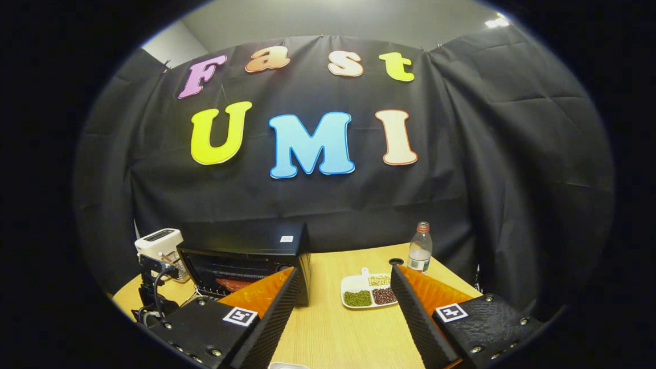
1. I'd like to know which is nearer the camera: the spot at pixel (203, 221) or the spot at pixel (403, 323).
the spot at pixel (403, 323)
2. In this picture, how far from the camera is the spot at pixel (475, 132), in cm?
62.0cm
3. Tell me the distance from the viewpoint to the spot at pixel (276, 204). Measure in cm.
68.7cm
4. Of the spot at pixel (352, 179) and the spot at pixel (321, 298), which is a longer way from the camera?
the spot at pixel (352, 179)
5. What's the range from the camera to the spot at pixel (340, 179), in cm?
69.9cm
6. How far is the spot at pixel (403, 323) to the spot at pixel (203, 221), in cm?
85.4cm
